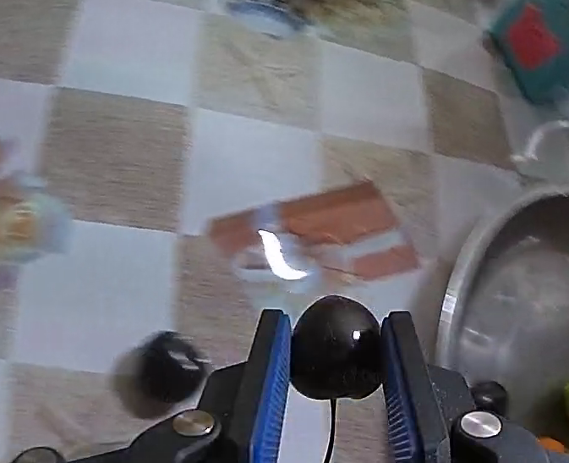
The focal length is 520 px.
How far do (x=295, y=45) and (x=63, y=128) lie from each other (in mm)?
132

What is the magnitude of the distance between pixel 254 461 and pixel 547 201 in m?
0.24

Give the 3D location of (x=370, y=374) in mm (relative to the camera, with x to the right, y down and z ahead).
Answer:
(21, 36, 126)

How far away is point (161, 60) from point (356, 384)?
18.4 centimetres

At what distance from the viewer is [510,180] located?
0.29 meters

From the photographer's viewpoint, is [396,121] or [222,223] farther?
[396,121]

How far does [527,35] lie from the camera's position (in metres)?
0.31

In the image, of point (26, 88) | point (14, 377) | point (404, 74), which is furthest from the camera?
point (404, 74)

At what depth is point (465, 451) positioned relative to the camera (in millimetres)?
74

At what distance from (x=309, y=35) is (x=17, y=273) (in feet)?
0.65

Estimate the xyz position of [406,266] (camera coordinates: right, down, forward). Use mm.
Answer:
(60, 18, 252)

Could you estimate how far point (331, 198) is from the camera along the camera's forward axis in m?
0.25

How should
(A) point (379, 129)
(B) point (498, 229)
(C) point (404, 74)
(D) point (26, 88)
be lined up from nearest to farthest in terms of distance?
1. (D) point (26, 88)
2. (B) point (498, 229)
3. (A) point (379, 129)
4. (C) point (404, 74)

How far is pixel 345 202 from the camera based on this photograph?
25.1cm

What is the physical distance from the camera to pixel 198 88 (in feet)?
0.80

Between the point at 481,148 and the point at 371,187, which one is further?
the point at 481,148

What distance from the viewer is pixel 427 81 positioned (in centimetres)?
29.8

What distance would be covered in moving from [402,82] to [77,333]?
22.1 cm

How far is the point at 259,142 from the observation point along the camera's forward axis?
0.24m

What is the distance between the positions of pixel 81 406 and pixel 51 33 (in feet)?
0.56

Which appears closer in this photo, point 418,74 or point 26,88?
point 26,88

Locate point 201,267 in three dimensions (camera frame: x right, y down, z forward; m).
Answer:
(-0.035, 0.015, 0.218)

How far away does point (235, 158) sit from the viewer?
0.783 ft
